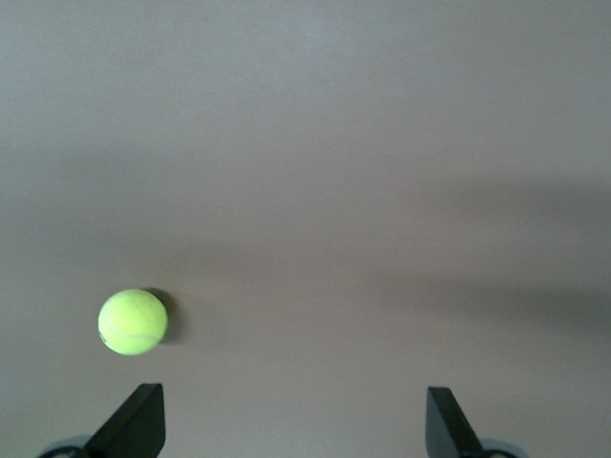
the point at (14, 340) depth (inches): 23
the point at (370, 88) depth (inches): 15
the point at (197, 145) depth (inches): 17
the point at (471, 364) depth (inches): 16
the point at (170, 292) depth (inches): 19
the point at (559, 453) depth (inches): 16
